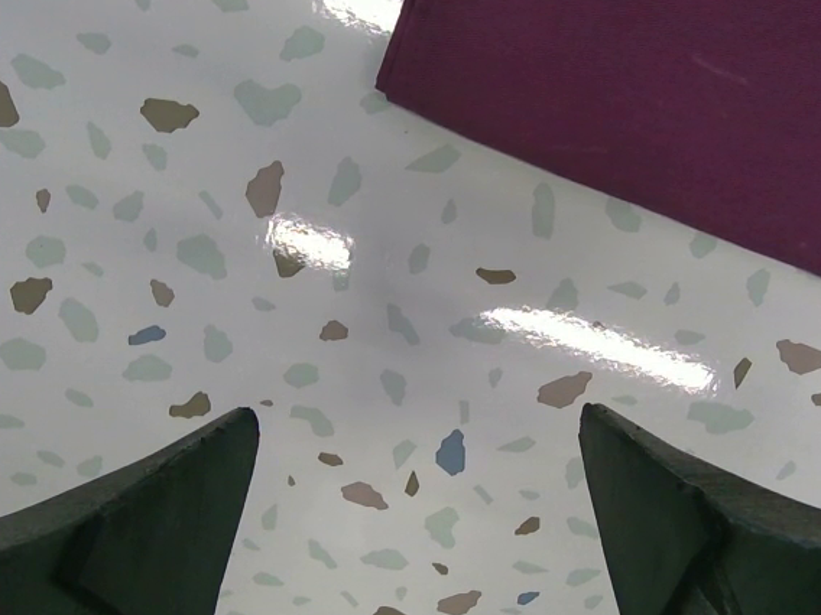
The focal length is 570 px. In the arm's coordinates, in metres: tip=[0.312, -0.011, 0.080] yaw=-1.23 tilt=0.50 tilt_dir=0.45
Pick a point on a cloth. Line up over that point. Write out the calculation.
Cloth: pixel (727, 103)
Spot straight below the gripper: (436, 326)
Gap right in the picture ~ 0.093 m
Gap up in the picture ~ 0.080 m
Picture right, in the arm's axes = (cos(yaw), sin(yaw)) = (cos(-1.23), sin(-1.23)) = (0.334, -0.942)
Picture up, in the arm's axes = (-sin(yaw), cos(yaw)) = (0.942, 0.334)
Move = gap right * picture right + gap up * picture up = 0.093 * (0.334, -0.942) + 0.080 * (0.942, 0.334) = (0.106, -0.061) m
Target = tip + move = (0.312, -0.011) + (0.106, -0.061) = (0.418, -0.072) m
Distance to move = sqrt(0.106**2 + (-0.061)**2) = 0.122 m
Lined up before the move (within 0.02 m)? 0.122 >= 0.02, so no
